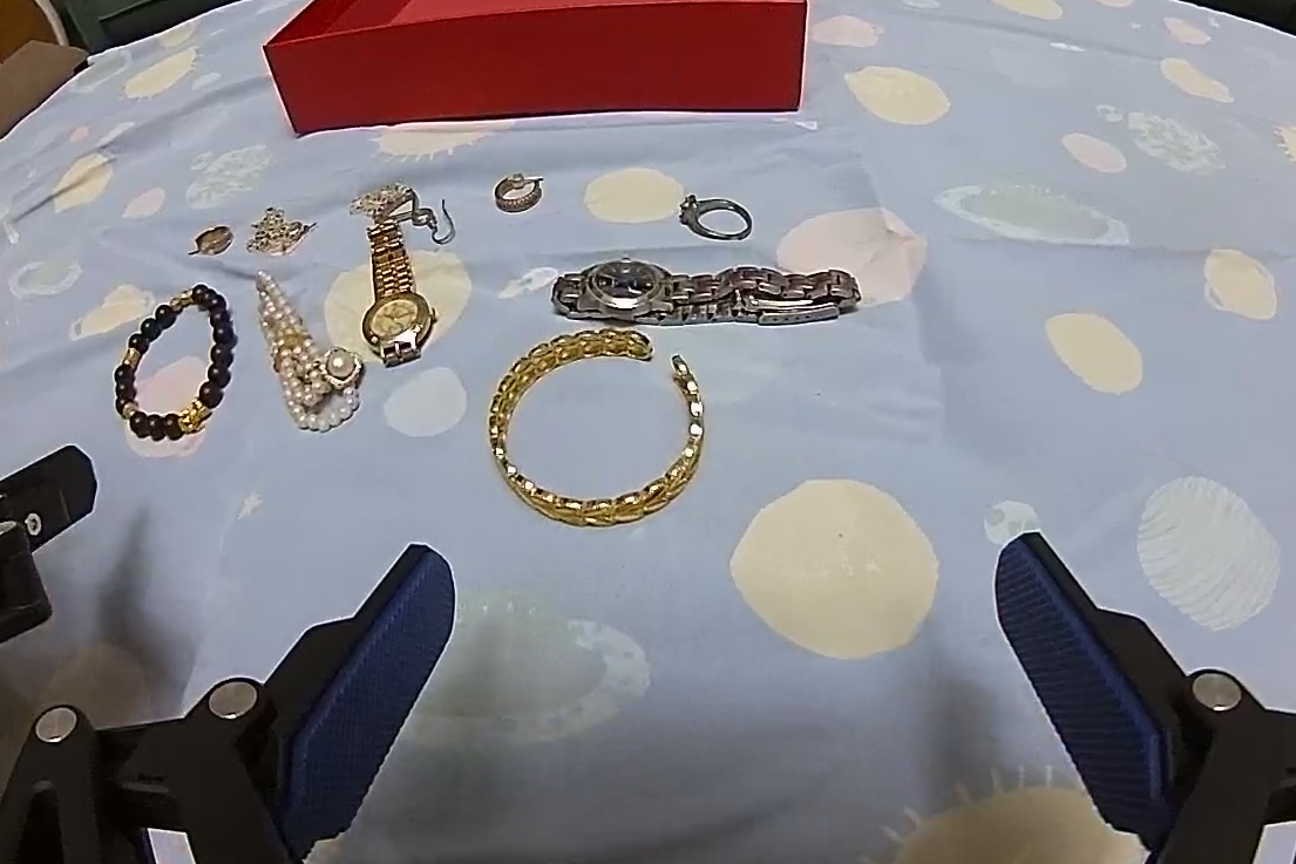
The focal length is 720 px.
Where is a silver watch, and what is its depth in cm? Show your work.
Location: (629, 291)
Opposite edges: (554, 286), (857, 303)
Size in pixels = √((857 − 554)² + (303 − 286)²) = 303 px
True size ≈ 9.2 cm
Depth = focal length × true size ÷ size in pixels = 720 × 9.2 ÷ 303 = 21.9 cm
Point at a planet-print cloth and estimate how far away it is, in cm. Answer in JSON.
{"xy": [726, 809], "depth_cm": 12.3}
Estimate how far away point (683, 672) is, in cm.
14.3
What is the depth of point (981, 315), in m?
0.21
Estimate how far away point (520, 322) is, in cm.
21.3
